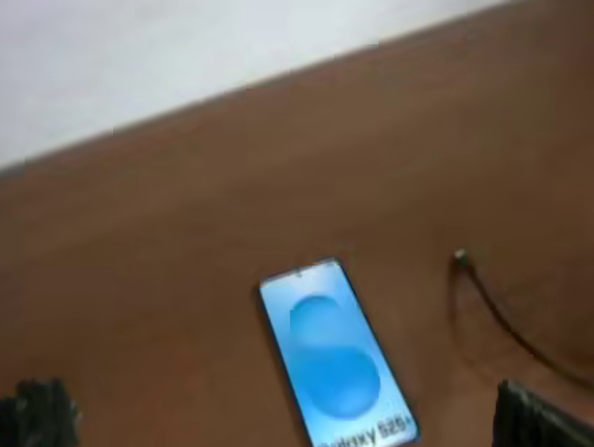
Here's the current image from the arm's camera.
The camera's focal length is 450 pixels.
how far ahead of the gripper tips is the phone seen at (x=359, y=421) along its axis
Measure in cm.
16.1 cm.
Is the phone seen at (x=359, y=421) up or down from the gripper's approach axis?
Down.
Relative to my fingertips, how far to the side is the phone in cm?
Right: 4.9 cm.
